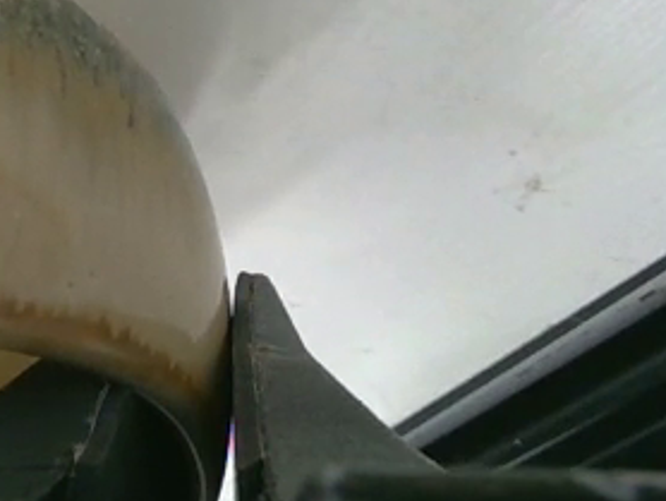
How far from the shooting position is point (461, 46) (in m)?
0.16

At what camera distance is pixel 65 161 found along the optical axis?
9.5cm

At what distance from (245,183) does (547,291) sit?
0.239ft

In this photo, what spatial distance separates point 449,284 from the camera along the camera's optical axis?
210 millimetres

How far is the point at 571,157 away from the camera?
7.27 inches

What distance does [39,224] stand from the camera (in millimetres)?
90

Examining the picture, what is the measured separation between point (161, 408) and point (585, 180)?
0.374 feet

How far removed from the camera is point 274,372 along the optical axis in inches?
3.92

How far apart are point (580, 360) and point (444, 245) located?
0.06 metres

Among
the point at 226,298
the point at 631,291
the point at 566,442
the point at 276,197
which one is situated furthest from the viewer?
the point at 566,442

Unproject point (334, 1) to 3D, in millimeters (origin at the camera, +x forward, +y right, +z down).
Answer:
(156, 0, -42)

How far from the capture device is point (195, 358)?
105mm

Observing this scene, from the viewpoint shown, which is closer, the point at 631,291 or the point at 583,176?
the point at 583,176

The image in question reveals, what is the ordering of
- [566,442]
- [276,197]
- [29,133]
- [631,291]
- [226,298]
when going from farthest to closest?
[566,442]
[631,291]
[276,197]
[226,298]
[29,133]

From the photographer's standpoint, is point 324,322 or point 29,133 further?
point 324,322

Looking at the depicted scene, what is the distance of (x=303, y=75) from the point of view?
0.17m

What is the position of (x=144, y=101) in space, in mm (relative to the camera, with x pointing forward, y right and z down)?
(112, -23, -18)

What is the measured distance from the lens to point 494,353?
0.752ft

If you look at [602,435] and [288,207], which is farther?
[602,435]

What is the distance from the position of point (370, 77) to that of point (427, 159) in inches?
0.90

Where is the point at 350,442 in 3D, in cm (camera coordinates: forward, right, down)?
(8.3, 0.1, 1.6)

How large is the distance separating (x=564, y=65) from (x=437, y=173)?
1.26 inches
